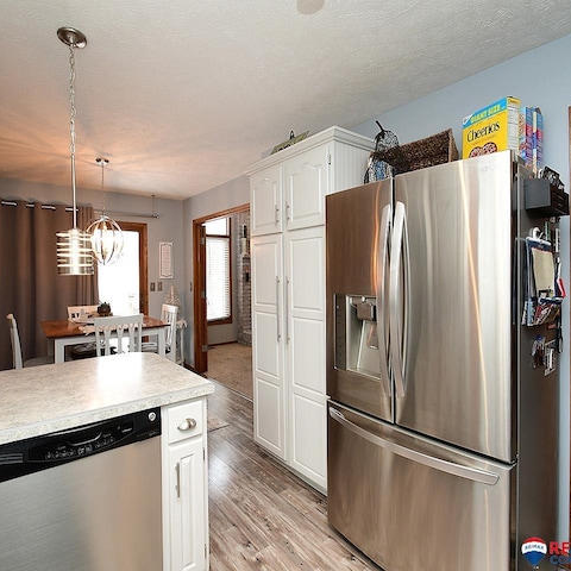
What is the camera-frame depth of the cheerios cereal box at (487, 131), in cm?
151.4
